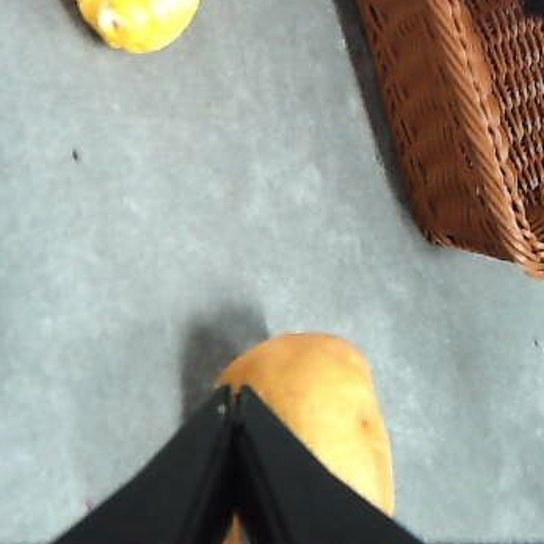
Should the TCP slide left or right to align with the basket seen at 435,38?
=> right
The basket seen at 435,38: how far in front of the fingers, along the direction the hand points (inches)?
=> 10.4
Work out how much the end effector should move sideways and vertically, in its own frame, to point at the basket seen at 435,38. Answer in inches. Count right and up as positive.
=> (4.0, 2.1)
